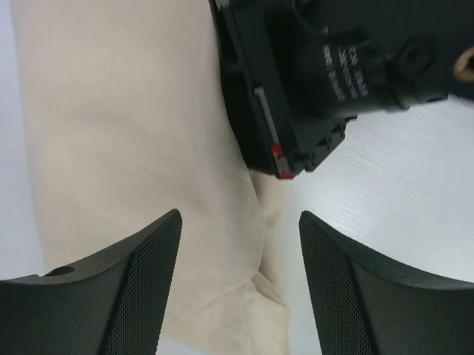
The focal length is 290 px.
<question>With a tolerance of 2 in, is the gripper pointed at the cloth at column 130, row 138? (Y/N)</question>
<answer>N</answer>
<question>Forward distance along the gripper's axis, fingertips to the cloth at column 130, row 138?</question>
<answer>Around 4.8 in to go.</answer>
